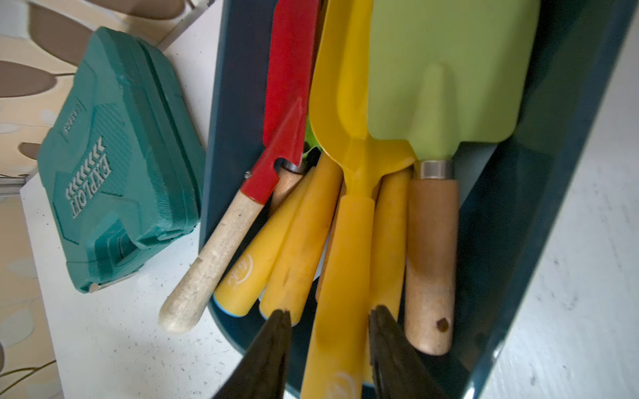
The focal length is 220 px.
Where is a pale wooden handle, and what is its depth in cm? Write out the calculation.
Pixel: (185, 304)
Endpoints: (169, 331), (249, 198)
Span in pixels = √((249 - 169)² + (331 - 198)²) = 155 px
Real span ≈ 8.9 cm
Depth = focal length × real span / span in pixels = 220 × 8.9 / 155 = 12.6 cm
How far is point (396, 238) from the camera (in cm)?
11.0
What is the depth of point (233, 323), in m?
0.144
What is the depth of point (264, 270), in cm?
13.9
